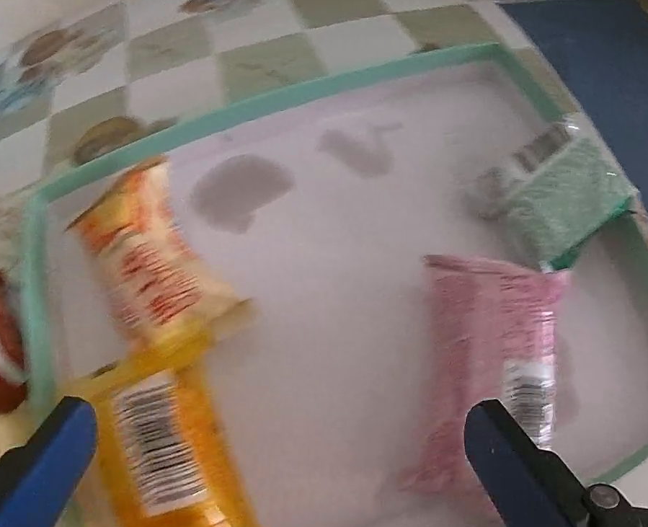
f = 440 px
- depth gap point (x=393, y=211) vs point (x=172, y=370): 61 mm.
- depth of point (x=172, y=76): 278 mm.
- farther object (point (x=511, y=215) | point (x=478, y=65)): Point (x=478, y=65).
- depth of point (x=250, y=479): 175 mm.
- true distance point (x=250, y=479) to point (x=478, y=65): 258 mm.
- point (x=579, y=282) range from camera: 199 mm.
